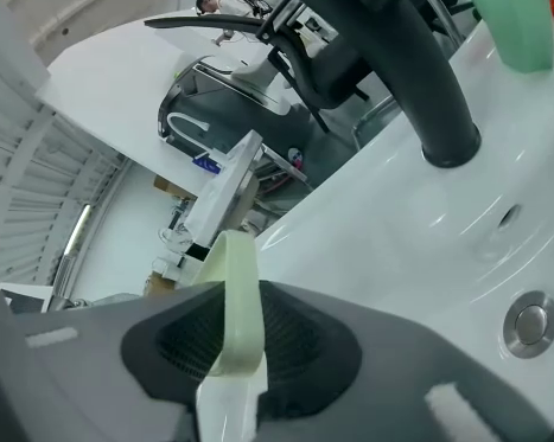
### Pixel column 239, row 166 or pixel column 354, row 143: which one is nearer the camera?
1) pixel column 239, row 166
2) pixel column 354, row 143
1

### How far from the camera would you say pixel column 89, row 170 is?
1) 213cm
2) 531cm
3) 838cm
4) 336cm
1

### Depth to pixel column 118, row 204, please.
1) 694cm
2) 235cm
3) 484cm
4) 337cm
4

